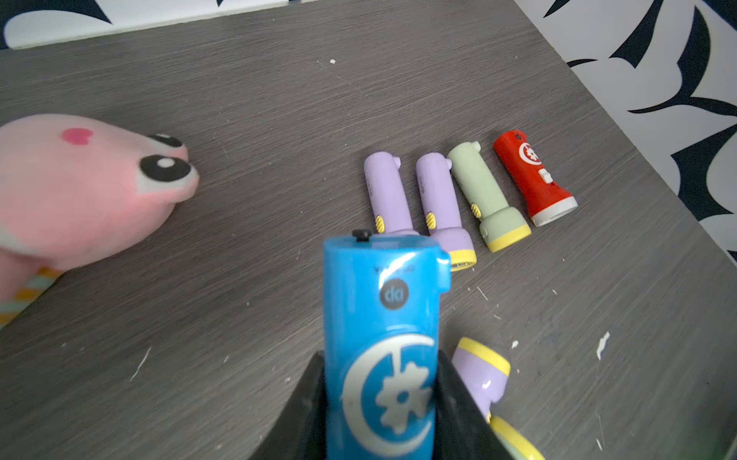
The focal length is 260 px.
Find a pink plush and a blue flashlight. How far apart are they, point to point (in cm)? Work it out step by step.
Pink plush: at (93, 181), depth ≈ 16.5 cm
Blue flashlight: at (387, 275), depth ≈ 6.8 cm
Gap in the image plane ≈ 18.8 cm
Depth gap = 16.5 - 6.8 = 9.7 cm
Total distance = √(gap in the image plane² + depth gap²) = √(18.8² + 9.7²) = 21.2 cm
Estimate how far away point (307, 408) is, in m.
0.064
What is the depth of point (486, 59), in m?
0.417
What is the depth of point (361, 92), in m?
0.340
